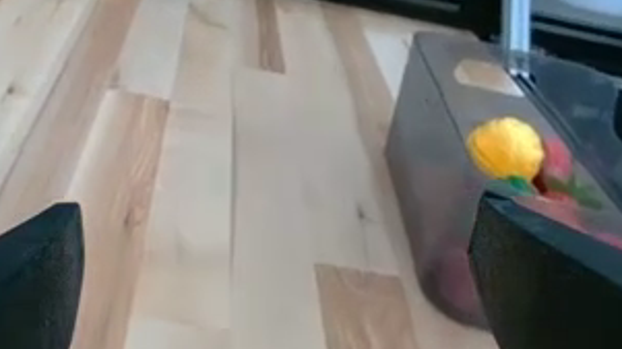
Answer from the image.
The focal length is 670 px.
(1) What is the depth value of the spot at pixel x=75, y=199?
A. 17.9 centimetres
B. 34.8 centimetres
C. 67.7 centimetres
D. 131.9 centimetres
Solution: B.
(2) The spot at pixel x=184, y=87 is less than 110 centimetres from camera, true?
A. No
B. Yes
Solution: B.
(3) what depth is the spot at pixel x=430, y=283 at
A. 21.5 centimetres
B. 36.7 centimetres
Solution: B.
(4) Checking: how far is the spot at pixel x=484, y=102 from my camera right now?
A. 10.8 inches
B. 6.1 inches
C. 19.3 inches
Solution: C.
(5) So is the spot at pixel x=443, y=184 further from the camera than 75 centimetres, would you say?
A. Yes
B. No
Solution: B.
